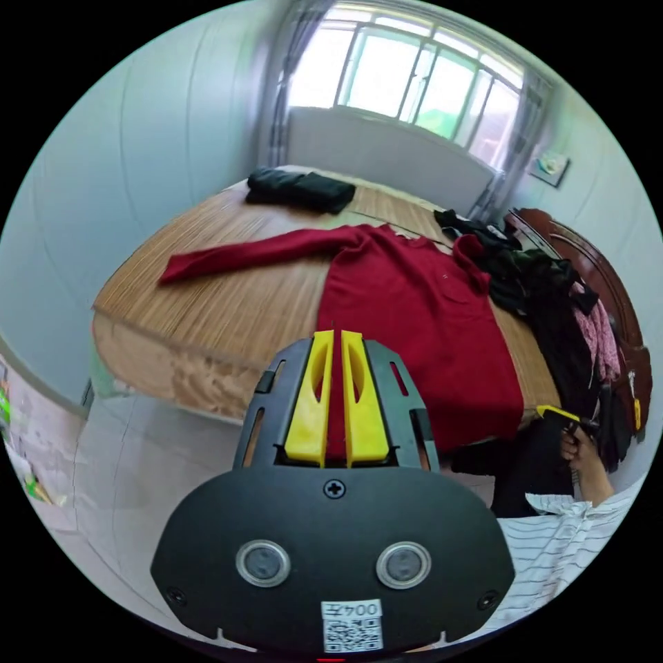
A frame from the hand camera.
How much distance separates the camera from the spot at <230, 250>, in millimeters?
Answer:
Approximately 393 millimeters.
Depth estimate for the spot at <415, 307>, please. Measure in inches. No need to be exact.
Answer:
Approximately 17 inches.
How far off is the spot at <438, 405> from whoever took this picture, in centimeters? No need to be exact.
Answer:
Approximately 31 centimeters.
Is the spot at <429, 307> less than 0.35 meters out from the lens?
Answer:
No.
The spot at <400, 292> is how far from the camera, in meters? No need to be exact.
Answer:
Approximately 0.46 meters.
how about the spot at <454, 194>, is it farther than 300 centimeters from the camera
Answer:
No.
